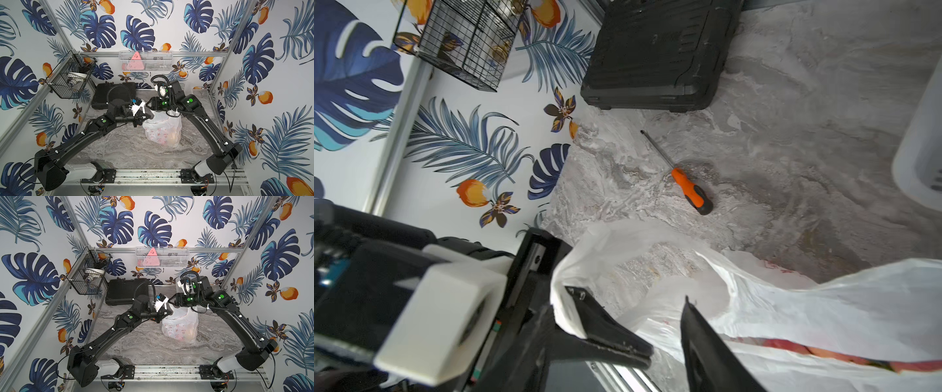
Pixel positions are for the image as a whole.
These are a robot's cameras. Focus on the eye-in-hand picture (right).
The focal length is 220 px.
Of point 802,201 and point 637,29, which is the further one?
point 637,29

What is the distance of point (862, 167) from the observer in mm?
304

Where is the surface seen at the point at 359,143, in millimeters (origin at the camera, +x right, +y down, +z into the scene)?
(-519, -91, 440)

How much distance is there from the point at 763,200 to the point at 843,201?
0.309ft

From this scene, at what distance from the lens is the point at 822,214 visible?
318 millimetres

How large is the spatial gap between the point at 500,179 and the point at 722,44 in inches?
25.17

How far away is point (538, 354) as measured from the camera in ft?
0.26

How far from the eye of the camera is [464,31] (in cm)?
46.5

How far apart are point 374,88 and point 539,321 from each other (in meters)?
0.62

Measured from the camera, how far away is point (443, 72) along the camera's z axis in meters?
0.50

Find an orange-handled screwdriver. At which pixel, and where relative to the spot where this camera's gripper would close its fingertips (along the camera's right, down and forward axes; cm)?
(688, 189), offset (13.1, -5.4, 32.3)

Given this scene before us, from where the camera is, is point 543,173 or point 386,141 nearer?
point 386,141

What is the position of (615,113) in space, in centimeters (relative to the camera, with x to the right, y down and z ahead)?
(-1.0, -21.0, 62.8)

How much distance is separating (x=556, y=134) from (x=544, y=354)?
0.72 meters

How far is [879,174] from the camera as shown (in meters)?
0.29

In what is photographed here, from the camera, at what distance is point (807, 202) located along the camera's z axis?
331 mm

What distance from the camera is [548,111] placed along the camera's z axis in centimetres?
69.6

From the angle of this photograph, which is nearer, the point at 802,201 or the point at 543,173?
the point at 802,201
